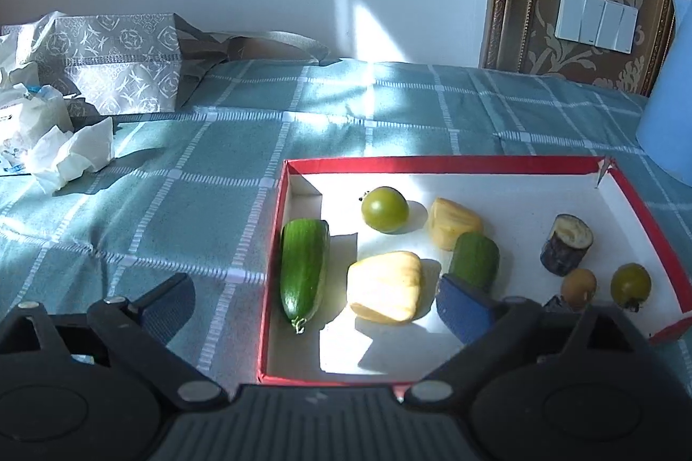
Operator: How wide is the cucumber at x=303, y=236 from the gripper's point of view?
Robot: 28 mm.
